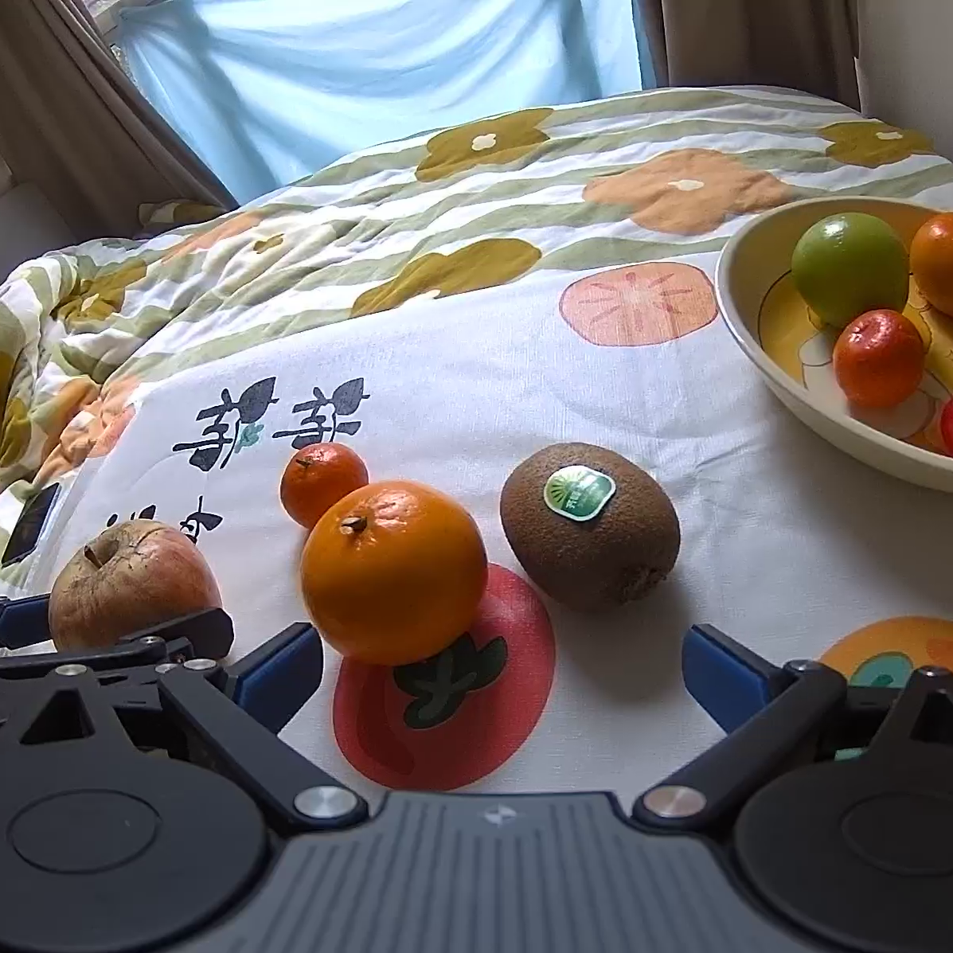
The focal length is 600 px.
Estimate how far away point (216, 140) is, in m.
1.323
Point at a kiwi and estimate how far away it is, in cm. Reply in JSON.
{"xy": [602, 562], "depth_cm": 16.7}
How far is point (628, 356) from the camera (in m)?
0.265
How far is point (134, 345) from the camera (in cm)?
90.4
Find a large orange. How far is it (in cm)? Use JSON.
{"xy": [394, 558], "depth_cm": 16.9}
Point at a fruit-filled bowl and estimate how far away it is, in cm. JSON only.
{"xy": [766, 310], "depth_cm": 24.7}
